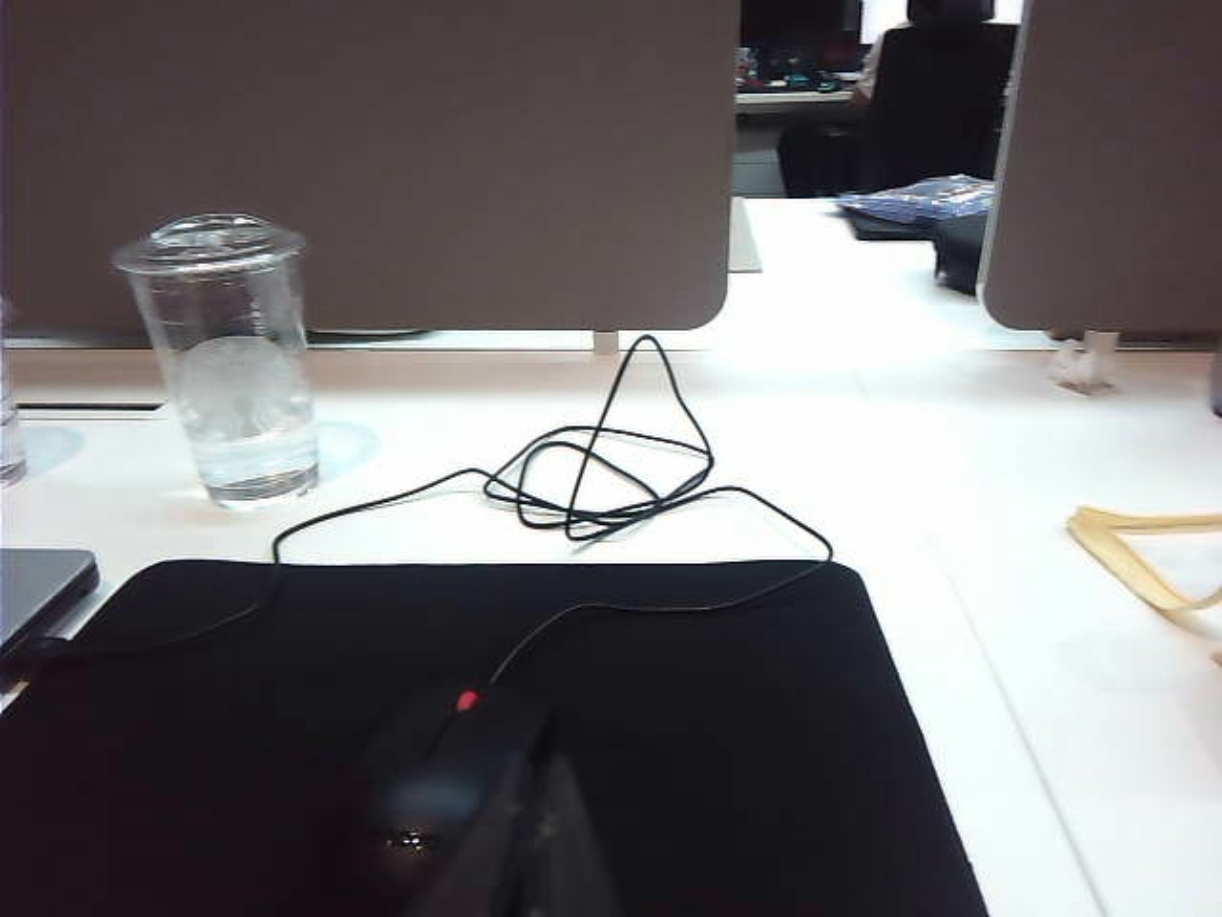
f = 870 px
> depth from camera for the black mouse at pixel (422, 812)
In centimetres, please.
about 26 centimetres
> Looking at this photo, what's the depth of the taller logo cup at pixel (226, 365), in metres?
about 0.46 metres
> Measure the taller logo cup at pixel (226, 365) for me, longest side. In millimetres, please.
about 165 millimetres
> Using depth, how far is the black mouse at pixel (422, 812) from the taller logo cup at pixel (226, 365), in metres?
about 0.29 metres
